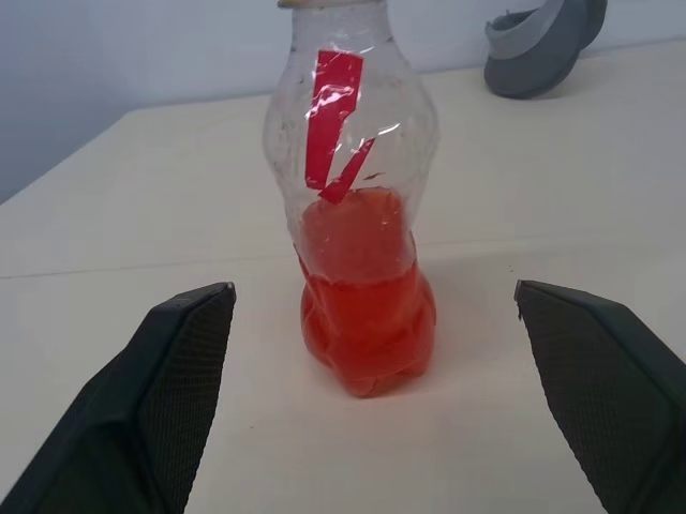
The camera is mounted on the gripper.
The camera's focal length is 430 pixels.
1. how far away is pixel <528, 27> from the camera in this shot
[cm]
38 cm
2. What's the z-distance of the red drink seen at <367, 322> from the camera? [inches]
6 in
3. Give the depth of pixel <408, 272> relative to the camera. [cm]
16 cm
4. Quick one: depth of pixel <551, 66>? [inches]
16 in
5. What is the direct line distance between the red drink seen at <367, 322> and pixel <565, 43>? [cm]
37 cm
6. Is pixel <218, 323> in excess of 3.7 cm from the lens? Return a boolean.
true
